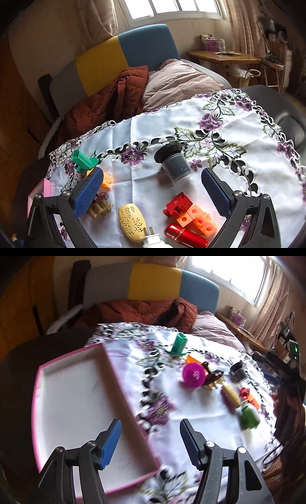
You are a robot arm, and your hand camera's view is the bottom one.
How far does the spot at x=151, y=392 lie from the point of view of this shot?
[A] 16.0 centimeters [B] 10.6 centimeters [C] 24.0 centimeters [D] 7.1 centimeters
C
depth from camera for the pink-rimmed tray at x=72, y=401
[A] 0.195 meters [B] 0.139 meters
A
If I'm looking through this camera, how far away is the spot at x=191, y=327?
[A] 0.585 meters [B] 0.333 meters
A
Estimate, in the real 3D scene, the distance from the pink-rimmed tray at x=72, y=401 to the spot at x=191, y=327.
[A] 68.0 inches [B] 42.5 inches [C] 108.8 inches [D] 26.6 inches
D
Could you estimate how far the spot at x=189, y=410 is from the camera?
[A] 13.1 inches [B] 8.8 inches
B
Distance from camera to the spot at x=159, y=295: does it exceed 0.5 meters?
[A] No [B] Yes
B
